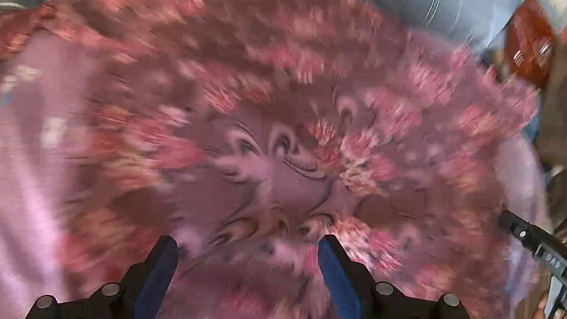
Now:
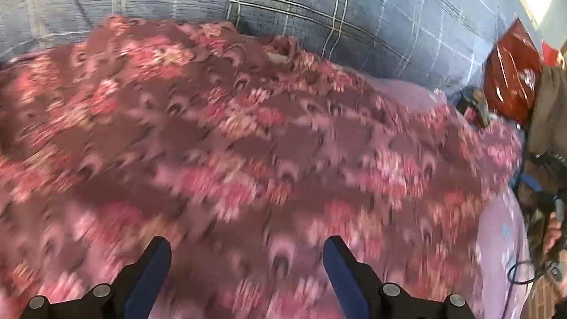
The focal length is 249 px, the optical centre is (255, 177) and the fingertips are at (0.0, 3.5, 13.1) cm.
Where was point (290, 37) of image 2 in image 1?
out of view
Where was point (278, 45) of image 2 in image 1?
out of view
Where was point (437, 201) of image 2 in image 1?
[457, 112]
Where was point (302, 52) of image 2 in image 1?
out of view
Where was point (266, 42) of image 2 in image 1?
out of view
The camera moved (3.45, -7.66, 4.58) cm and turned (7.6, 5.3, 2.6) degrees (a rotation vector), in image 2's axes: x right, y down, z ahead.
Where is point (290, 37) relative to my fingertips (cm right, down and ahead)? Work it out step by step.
Same point in image 1: out of view, so can't triangulate
Depth by eye: about 25.2 cm
Right of the camera: about 4.0 cm
Down from the camera: about -16.0 cm
Offset = (right, down, depth) - fingertips = (4.0, -16.0, 25.2) - (0.0, 3.5, 13.1) = (4.0, -19.5, 12.1) cm
Between the fingers? no
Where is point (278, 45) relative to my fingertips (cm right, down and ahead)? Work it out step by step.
Same point in image 1: out of view, so can't triangulate
Depth by eye: about 24.4 cm
Right of the camera: about 2.5 cm
Down from the camera: about -14.4 cm
Offset = (right, down, depth) - fingertips = (2.5, -14.4, 24.4) - (0.0, 3.5, 13.1) = (2.5, -17.9, 11.3) cm
Between the fingers? no
